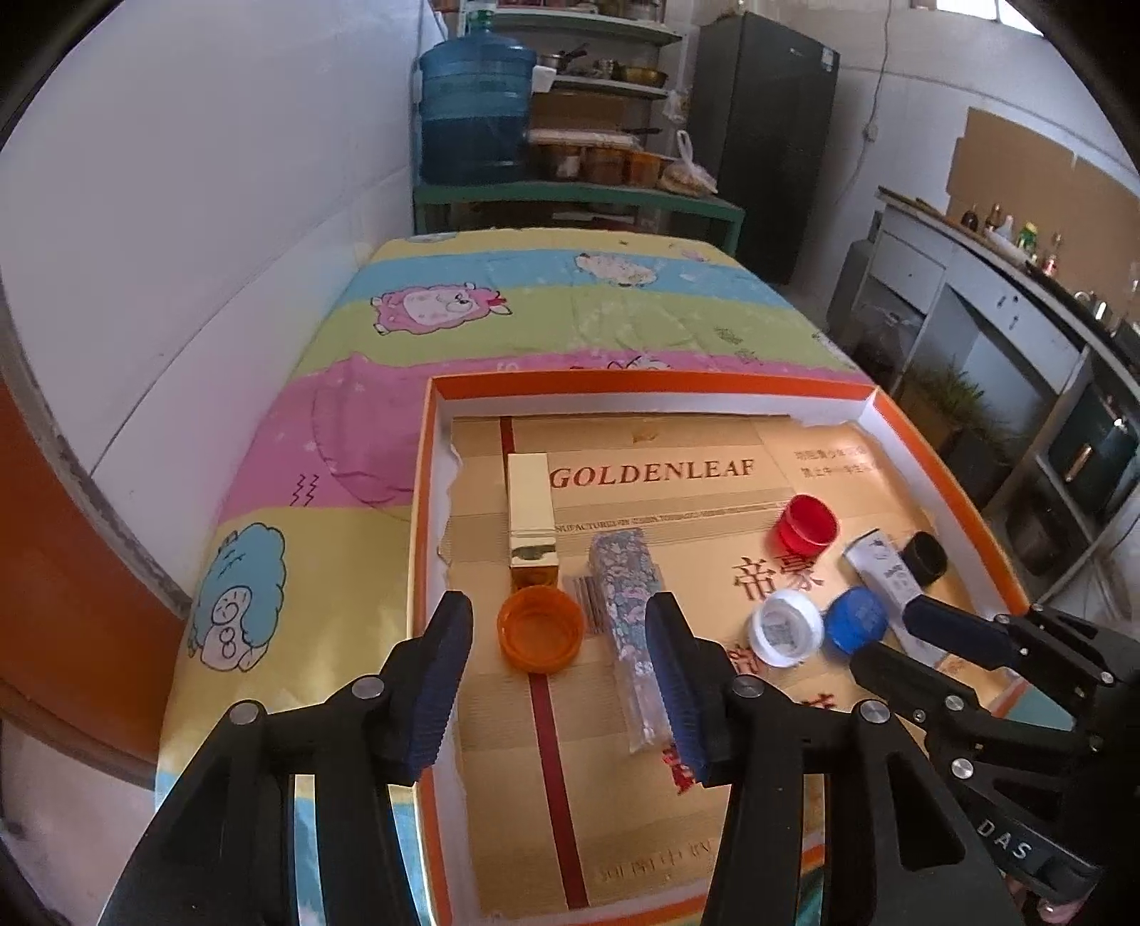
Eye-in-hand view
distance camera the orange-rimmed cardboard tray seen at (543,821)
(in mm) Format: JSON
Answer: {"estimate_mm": 109}
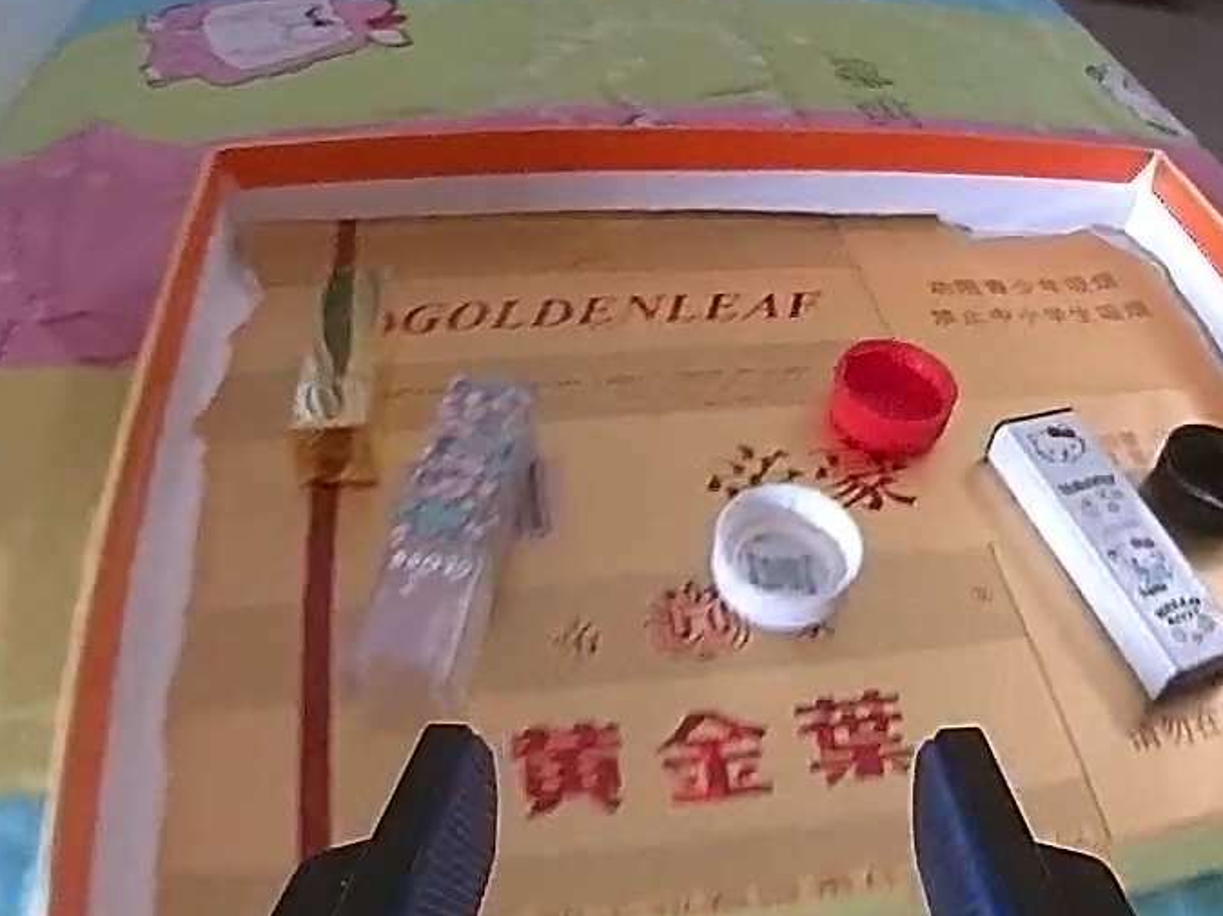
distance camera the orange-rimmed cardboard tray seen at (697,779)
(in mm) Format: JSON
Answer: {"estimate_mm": 203}
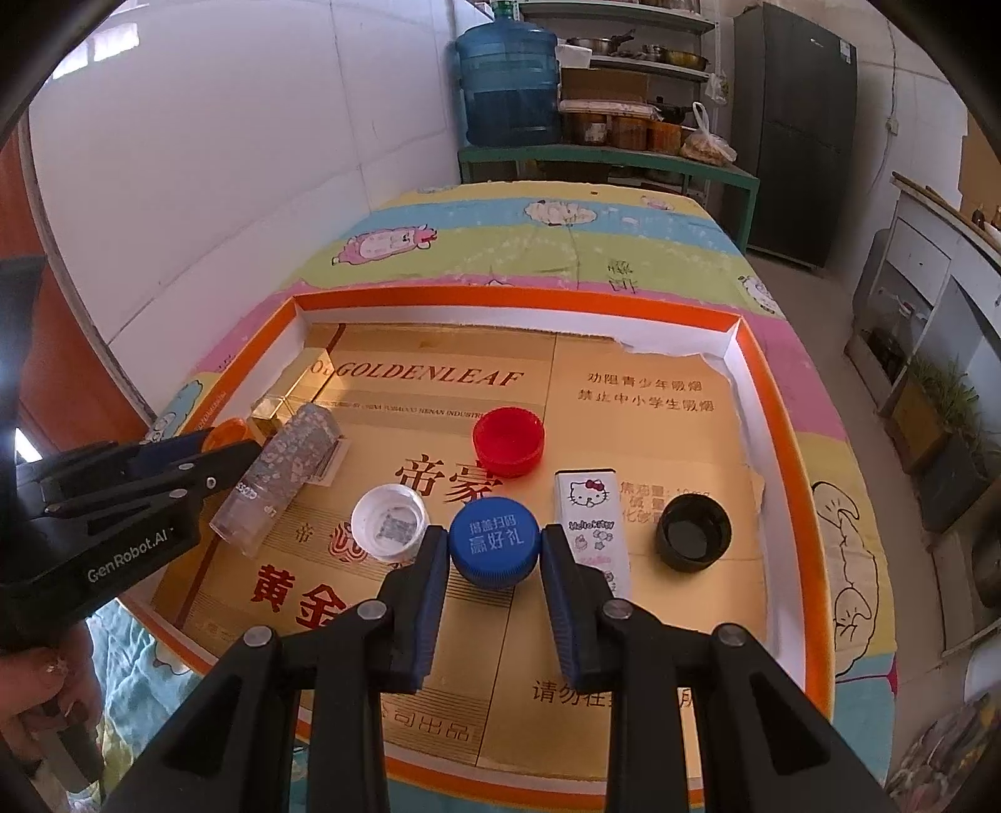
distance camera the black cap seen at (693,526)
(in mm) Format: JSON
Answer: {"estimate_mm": 136}
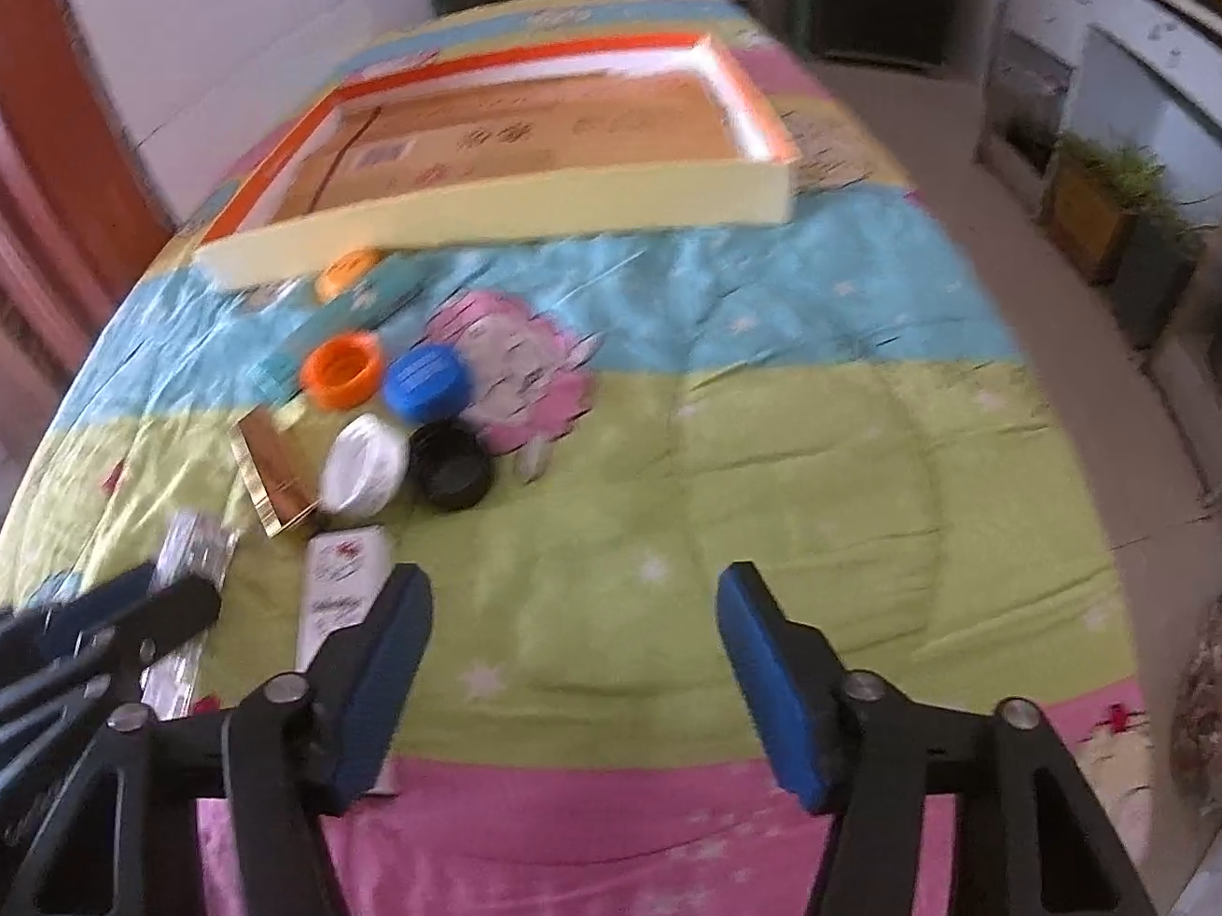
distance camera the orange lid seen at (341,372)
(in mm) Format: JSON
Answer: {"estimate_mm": 209}
